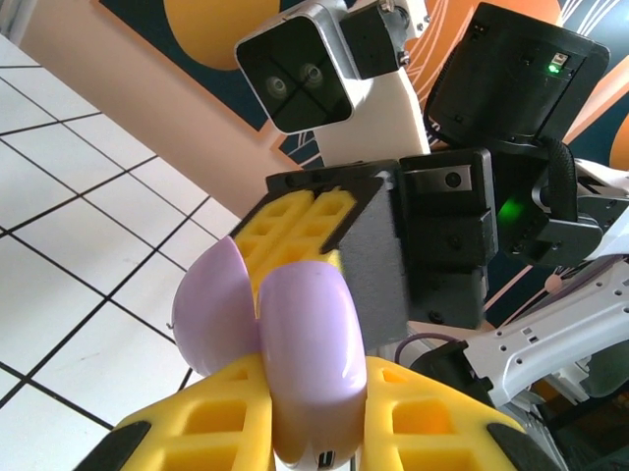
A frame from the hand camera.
> Has the spot at (117, 23) got more than 40 cm of space between it and the camera?
yes
> checking depth order, the spot at (541, 431) or the spot at (60, 388) nearer the camera?
the spot at (60, 388)
> Would you say the spot at (419, 211) lies more than 8 cm from where the camera is?
yes
> How far apart are the spot at (541, 431) and the spot at (60, 388) in real space, point to point? [centimeters]
94.0 cm
> What's the camera depth reading for the spot at (483, 418)? [centimeters]
6.4 cm
> Tell me how far into the scene the spot at (175, 152) sits, measured from the camera. [centimeters]
66.9 cm
> how far away is the spot at (356, 339) from the camera in this shot
[centimeters]
7.5 cm
> how far between the spot at (117, 23) and the spot at (483, 418)
[centimeters]
72.9 cm
